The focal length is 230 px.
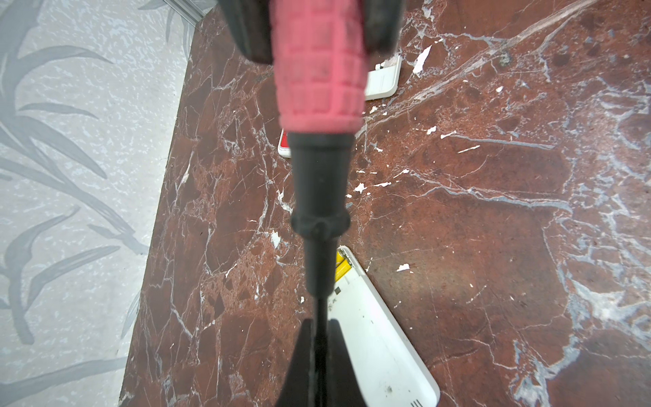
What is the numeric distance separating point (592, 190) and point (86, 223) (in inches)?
27.41

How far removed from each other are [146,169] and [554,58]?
0.685 meters

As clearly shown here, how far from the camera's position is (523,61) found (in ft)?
0.590

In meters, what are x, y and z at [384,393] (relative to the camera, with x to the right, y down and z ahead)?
(0.044, 0.132, 0.168)

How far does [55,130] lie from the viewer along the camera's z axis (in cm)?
42.0

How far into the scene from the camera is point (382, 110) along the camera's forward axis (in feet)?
0.792

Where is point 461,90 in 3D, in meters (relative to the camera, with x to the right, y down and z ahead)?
(0.121, -0.093, 0.201)

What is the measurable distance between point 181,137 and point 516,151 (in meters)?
0.588

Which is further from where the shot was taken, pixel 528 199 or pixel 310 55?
pixel 528 199

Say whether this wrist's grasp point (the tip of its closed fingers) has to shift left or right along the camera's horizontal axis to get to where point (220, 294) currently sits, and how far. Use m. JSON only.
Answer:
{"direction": "left", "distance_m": 0.147}

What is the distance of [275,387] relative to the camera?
241 millimetres

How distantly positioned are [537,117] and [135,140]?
686mm

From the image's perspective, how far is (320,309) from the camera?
74mm

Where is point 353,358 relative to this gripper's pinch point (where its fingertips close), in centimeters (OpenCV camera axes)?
(2.4, 6.8, 9.2)

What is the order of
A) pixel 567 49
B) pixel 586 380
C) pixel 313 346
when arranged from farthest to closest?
pixel 567 49
pixel 586 380
pixel 313 346

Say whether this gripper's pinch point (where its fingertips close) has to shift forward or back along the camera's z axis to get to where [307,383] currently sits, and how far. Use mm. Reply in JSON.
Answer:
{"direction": "back", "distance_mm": 32}

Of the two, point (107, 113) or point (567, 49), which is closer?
point (567, 49)

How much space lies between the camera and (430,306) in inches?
7.06

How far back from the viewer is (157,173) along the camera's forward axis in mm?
544

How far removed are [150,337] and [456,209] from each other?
0.517 m

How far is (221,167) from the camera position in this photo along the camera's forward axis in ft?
1.296

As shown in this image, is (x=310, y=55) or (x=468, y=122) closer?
(x=310, y=55)

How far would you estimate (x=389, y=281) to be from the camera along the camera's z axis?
0.200m

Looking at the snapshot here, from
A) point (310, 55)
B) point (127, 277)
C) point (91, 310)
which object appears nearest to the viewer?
point (310, 55)

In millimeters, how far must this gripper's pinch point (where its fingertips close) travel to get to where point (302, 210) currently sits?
63

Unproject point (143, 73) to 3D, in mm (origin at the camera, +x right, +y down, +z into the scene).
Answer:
(-434, -290, 545)

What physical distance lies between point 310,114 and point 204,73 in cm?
60.6
